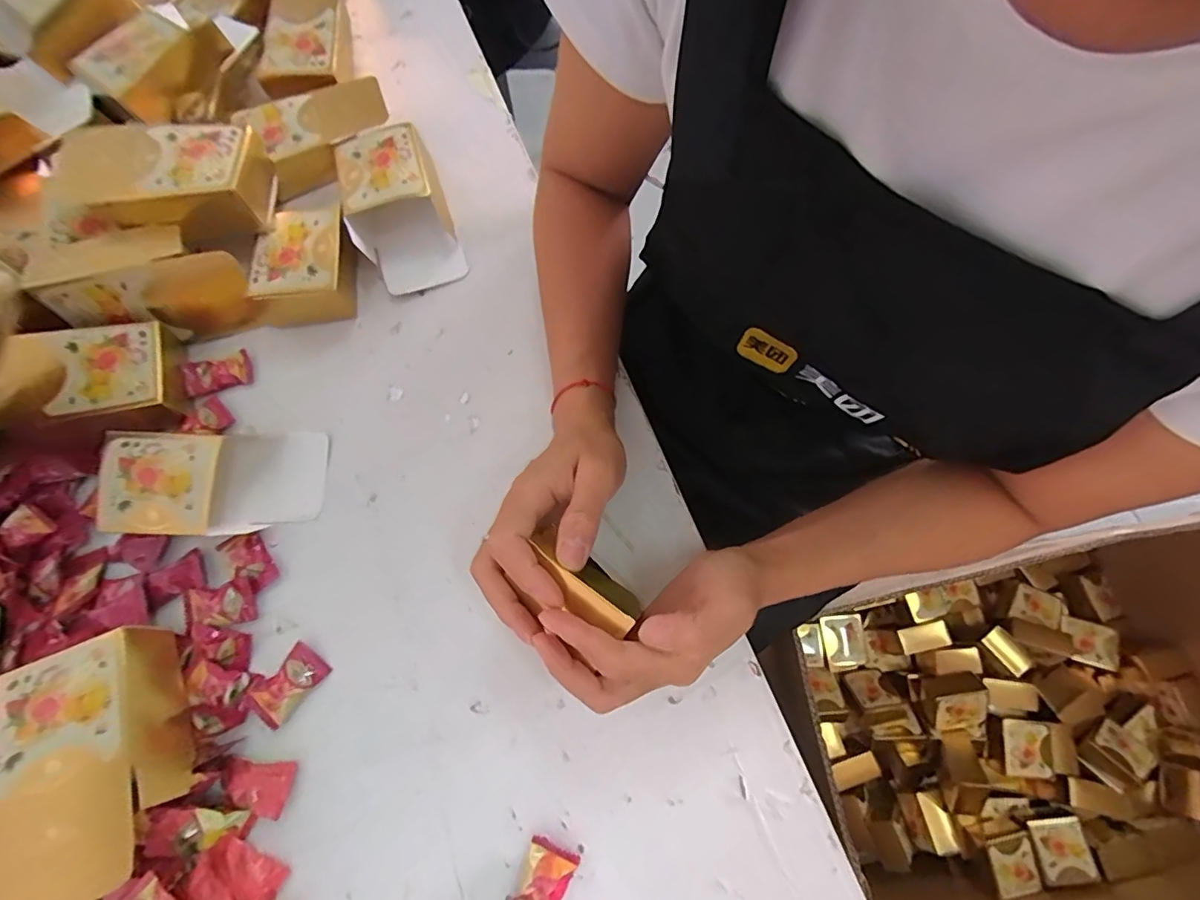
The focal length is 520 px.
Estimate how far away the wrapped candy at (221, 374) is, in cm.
42.4
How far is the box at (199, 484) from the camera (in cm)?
37.2
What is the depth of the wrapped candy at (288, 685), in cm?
34.7
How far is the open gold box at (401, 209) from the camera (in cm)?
43.3
